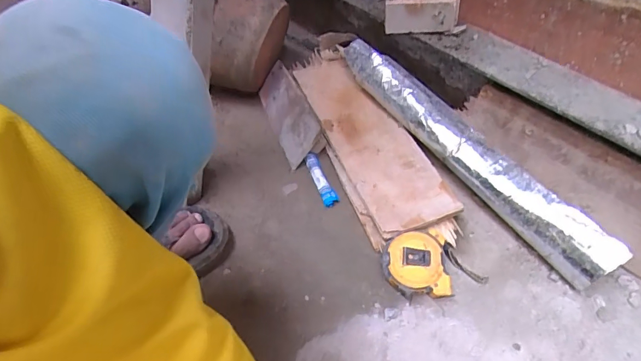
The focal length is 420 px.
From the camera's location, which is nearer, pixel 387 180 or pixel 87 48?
pixel 87 48

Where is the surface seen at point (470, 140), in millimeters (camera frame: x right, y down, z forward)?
(210, -55, 588)

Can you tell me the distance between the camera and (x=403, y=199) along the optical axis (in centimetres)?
58.2

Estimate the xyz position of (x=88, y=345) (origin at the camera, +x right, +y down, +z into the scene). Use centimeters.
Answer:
(-10.1, 7.2, 18.3)

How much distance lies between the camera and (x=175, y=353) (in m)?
0.215

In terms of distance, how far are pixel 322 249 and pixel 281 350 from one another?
0.147 metres

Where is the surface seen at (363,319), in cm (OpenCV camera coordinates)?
(5.3, 16.9, 51.2)

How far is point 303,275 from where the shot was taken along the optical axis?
55.5 centimetres

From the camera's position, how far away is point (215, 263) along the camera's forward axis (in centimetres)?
54.2

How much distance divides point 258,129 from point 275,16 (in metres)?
0.188

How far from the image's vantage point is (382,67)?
66.8 centimetres

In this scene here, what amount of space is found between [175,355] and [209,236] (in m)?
0.356

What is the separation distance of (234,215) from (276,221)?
6.1 cm

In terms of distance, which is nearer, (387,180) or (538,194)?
(538,194)

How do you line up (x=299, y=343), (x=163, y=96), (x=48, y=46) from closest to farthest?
1. (x=48, y=46)
2. (x=163, y=96)
3. (x=299, y=343)

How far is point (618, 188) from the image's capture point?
0.528m

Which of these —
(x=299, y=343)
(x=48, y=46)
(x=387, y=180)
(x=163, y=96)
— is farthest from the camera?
(x=387, y=180)

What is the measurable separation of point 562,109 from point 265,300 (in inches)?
17.32

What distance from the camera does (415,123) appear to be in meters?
0.624

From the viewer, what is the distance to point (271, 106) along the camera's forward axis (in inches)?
29.65

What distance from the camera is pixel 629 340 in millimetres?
494

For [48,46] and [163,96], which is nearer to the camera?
[48,46]

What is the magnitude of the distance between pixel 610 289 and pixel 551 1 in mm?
385
